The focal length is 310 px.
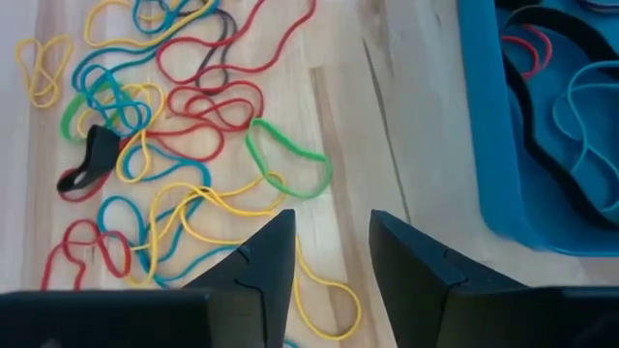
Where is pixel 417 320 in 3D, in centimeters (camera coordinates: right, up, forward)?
(2.6, -3.4, 7.3)

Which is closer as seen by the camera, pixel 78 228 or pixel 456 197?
pixel 456 197

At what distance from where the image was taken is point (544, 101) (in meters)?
0.199

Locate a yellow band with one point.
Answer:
[242,209]

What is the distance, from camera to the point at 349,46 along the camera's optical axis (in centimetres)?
23.7

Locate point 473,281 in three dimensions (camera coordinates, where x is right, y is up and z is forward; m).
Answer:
(0.032, -0.021, 0.061)

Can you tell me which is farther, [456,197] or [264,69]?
[264,69]

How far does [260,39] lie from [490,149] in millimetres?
187

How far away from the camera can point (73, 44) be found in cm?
28.9

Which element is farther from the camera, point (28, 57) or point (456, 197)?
point (28, 57)

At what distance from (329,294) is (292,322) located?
0.029m

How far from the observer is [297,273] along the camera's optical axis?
0.205m

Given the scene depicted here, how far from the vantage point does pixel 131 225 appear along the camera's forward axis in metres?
0.234

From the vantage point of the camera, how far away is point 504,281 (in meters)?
0.062

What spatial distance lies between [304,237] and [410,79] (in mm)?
132

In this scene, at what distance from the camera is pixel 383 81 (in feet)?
0.741

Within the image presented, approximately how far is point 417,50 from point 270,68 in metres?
0.110

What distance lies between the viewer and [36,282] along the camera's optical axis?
237 millimetres
